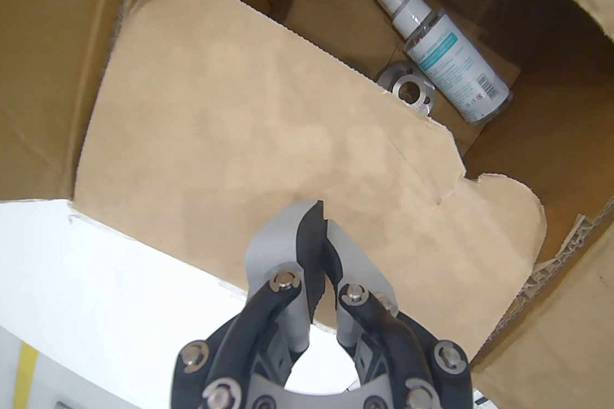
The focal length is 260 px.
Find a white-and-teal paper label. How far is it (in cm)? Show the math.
Pixel: (458, 74)
Endpoints: (426, 34), (494, 111)
Size in pixels = sqrt((494 - 426)**2 + (111 - 34)**2) = 103 px
Physical size ~ 8.3 cm
Distance = focal length * physical size / size in pixels = 260 * 8.3 / 103 = 21.0 cm
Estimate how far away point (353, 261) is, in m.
0.103
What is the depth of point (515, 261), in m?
0.139
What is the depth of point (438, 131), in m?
0.116
